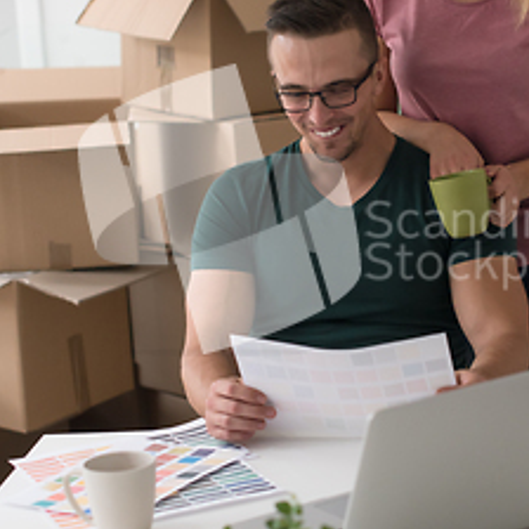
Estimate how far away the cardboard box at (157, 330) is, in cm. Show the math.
Endpoints: (171, 264), (176, 395)
Physical size ≈ 31.2 cm
Apparent size = √((176 − 171)² + (395 − 264)²) = 131 px
Focal length ≈ 1100 px
Distance from the camera = focal length × physical size / apparent size = 1100 × 31.2 / 131 = 262.0 cm
